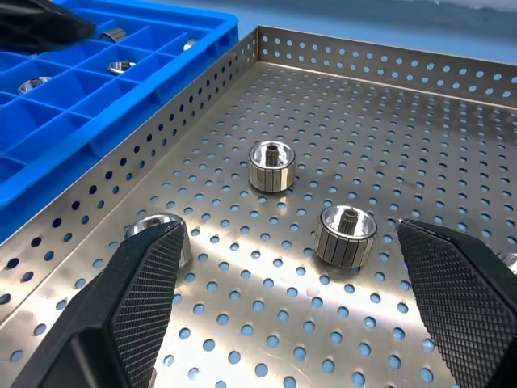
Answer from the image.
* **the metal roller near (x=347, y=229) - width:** 1.4 inches
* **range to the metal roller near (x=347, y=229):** 8.1 inches
